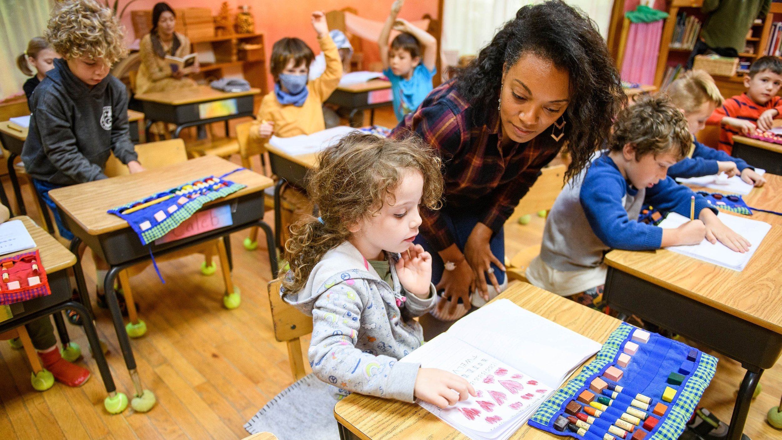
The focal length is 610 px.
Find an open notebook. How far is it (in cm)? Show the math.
Location: (503, 366)
Edge pixels: (418, 401), (584, 337)
Apparent span = √((584 - 418)² + (401 - 337)²) = 178 px
Physical span ≈ 28.2 cm
Depth = focal length × physical span / apparent span = 610 × 28.2 / 178 = 96.6 cm
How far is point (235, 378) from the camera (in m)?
1.737
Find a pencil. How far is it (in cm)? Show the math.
Location: (147, 204)
Edge pixels: (122, 213), (173, 195)
Apparent span = √((173 - 122)² + (213 - 195)²) = 54 px
Physical span ≈ 13.2 cm
Depth = focal length × physical span / apparent span = 610 × 13.2 / 54 = 149.1 cm
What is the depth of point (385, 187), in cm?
96.7
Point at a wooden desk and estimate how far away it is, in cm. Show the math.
Location: (129, 245)
Edge pixels: (73, 247), (270, 179)
Apparent span = √((270 - 73)² + (247 - 179)²) = 208 px
Physical span ≈ 54.4 cm
Depth = focal length × physical span / apparent span = 610 × 54.4 / 208 = 159.5 cm
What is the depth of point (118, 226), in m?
1.435
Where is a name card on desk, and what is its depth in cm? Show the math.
Location: (199, 224)
Edge pixels: (155, 241), (230, 212)
Apparent span = √((230 - 155)² + (241 - 212)²) = 80 px
Physical span ≈ 21.3 cm
Depth = focal length × physical span / apparent span = 610 × 21.3 / 80 = 162.4 cm
